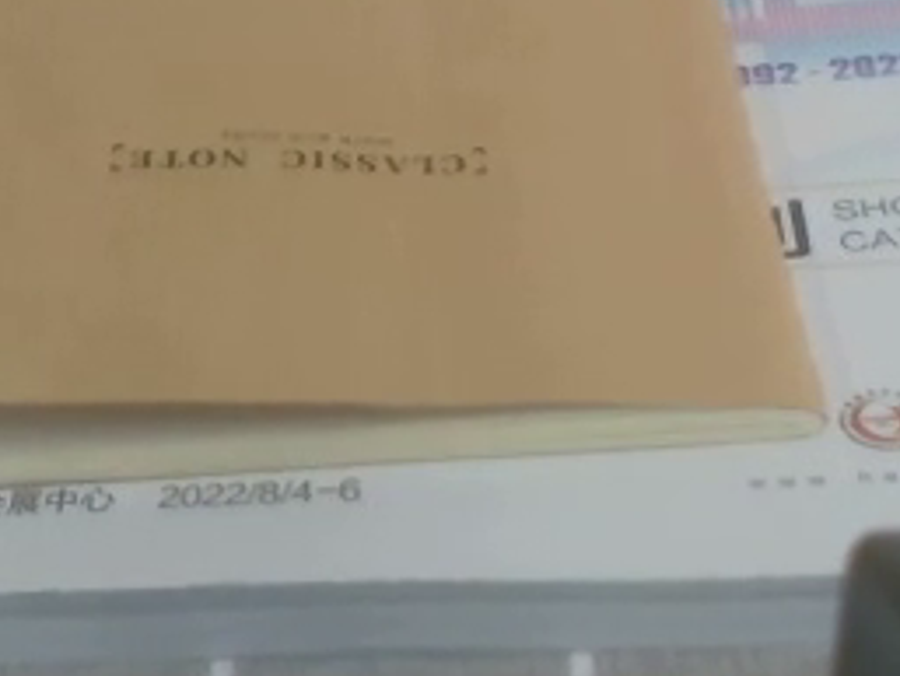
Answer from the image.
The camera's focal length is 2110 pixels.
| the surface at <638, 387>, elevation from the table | 2.1 cm |
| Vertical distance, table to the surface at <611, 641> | 0.0 cm |
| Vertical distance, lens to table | 22.6 cm |
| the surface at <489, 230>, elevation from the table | 2.3 cm |
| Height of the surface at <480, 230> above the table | 2.3 cm |
